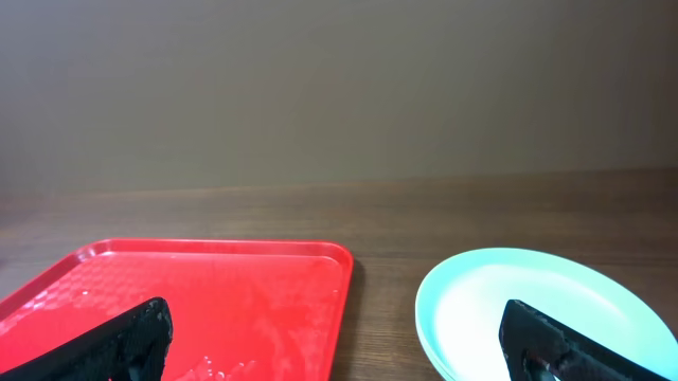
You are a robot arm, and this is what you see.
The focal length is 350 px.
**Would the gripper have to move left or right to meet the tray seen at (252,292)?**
Left.

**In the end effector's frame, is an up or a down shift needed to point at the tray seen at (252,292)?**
Down.

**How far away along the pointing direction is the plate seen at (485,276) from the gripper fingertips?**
Roughly 8 in.

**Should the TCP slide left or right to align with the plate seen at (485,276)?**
Right.

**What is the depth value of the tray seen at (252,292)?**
Roughly 15 in.

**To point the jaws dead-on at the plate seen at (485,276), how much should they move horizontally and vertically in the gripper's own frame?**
Right: 6 in / down: 6 in.

